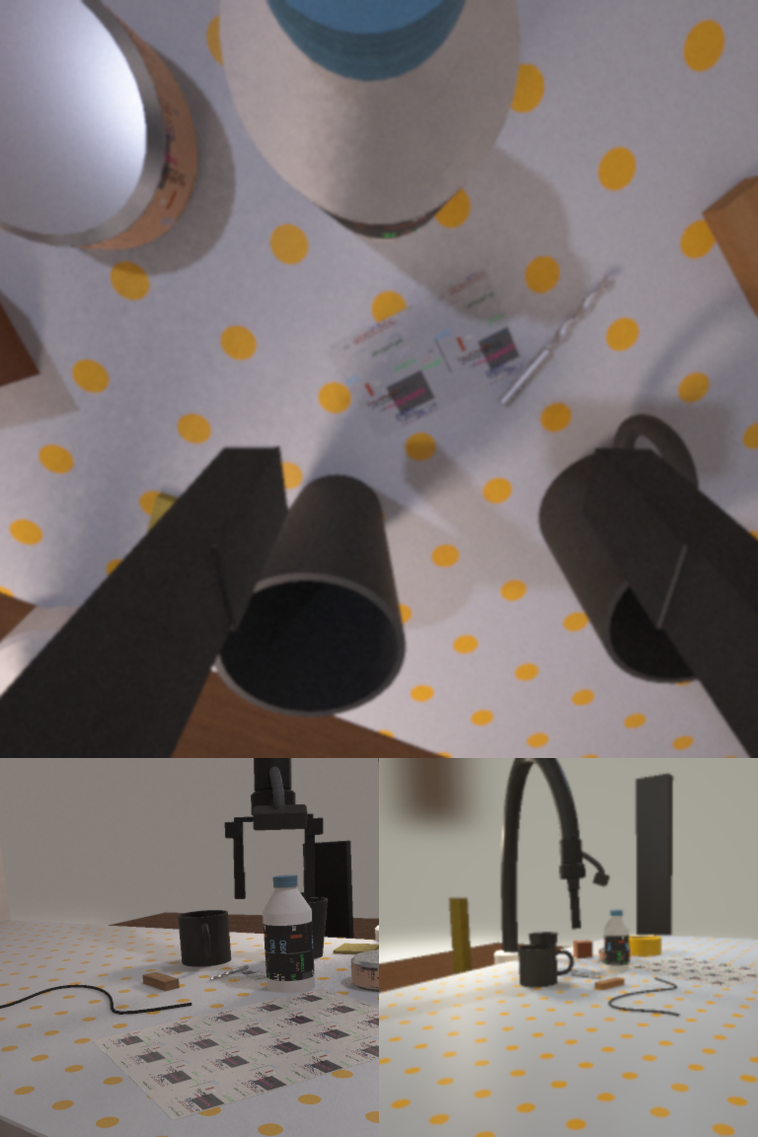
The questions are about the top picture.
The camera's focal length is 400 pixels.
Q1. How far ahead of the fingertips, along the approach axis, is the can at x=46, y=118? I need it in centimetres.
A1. 6.8cm.

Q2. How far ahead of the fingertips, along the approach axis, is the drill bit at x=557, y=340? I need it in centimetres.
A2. 10.3cm.

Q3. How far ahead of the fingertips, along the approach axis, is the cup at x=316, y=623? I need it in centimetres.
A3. 4.7cm.

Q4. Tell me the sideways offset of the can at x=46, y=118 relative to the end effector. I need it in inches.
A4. 5.0in left.

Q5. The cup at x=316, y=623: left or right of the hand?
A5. Left.

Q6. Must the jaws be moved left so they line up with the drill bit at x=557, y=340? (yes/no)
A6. No.

